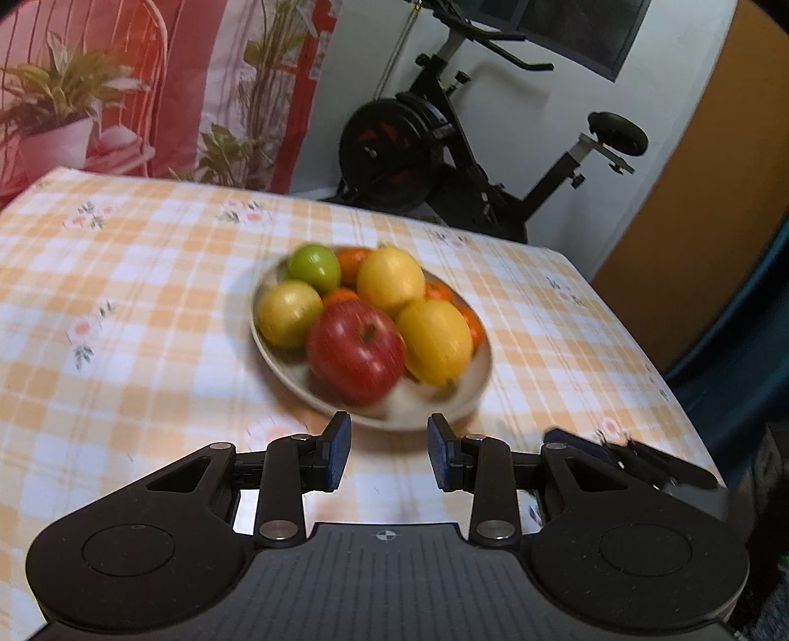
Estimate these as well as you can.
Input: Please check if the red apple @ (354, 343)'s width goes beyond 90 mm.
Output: No.
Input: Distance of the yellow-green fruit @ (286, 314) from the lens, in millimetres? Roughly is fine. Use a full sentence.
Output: The image puts the yellow-green fruit @ (286, 314) at a depth of 232 mm.
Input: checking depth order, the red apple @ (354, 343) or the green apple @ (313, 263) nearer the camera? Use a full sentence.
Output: Looking at the red apple @ (354, 343) and the green apple @ (313, 263), the camera sits closer to the red apple.
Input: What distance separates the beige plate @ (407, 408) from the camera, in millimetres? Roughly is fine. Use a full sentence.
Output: From where the picture was taken, the beige plate @ (407, 408) is about 258 mm away.
